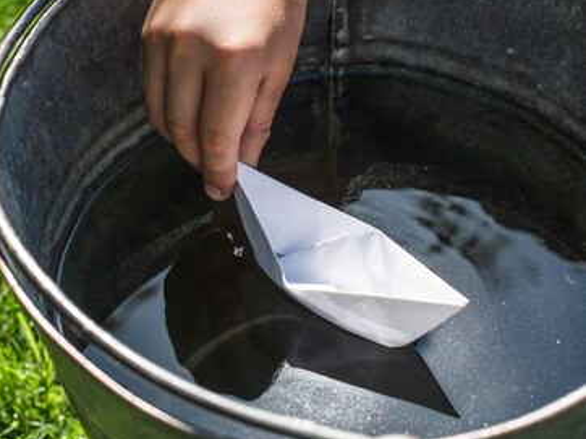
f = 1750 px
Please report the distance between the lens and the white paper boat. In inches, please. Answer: approx. 30 inches
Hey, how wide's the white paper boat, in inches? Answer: approx. 2 inches
